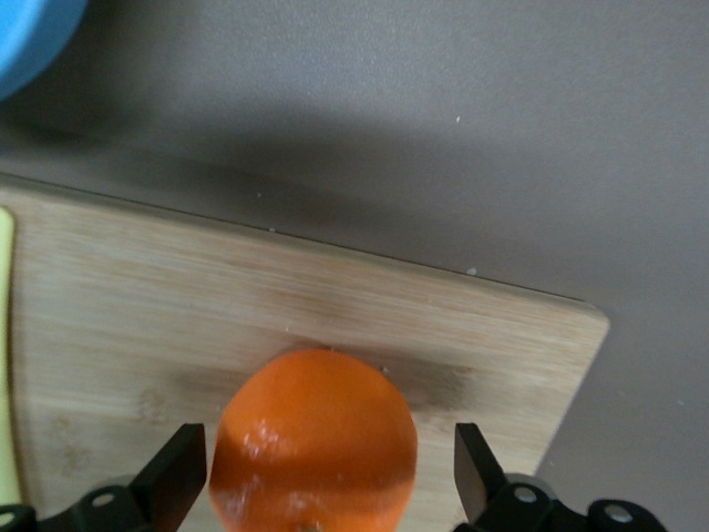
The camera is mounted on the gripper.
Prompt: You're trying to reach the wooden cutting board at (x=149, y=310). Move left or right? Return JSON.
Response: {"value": "left"}

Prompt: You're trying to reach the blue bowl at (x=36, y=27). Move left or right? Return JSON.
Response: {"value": "left"}

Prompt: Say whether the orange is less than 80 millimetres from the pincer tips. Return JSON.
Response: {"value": true}

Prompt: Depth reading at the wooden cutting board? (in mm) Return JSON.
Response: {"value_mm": 164}

